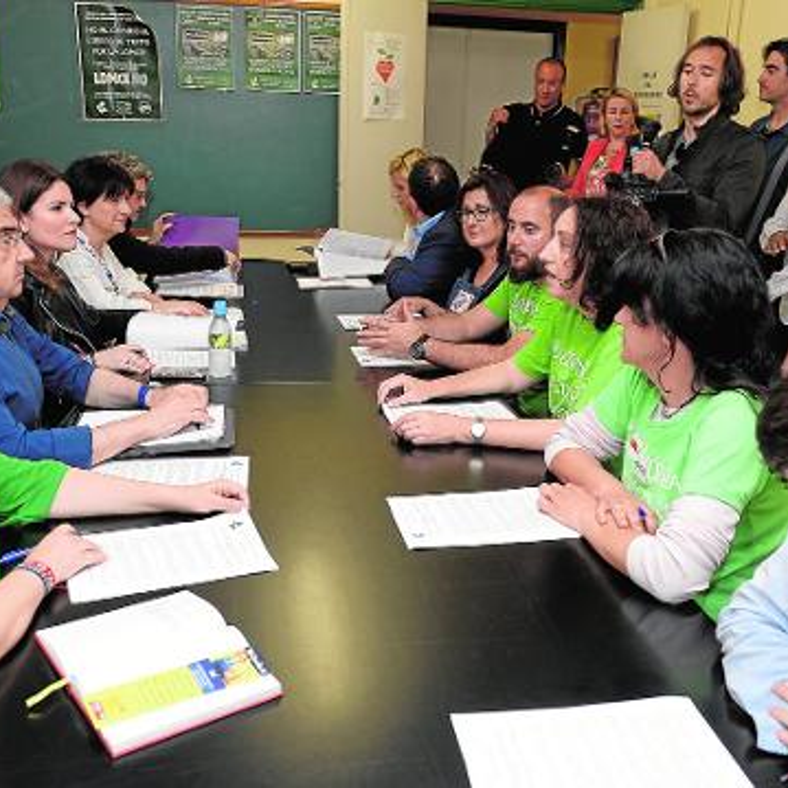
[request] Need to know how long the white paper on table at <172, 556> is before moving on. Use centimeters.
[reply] Around 30 cm.
